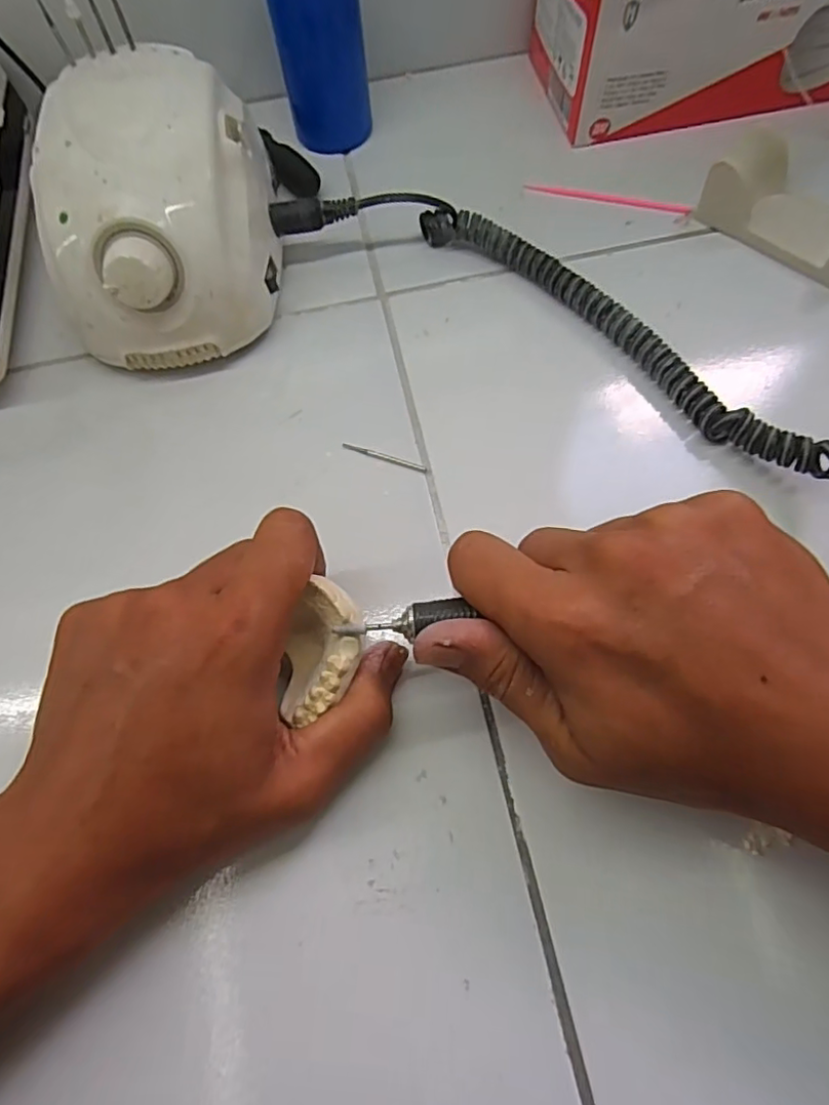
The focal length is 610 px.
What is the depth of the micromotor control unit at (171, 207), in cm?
29.9
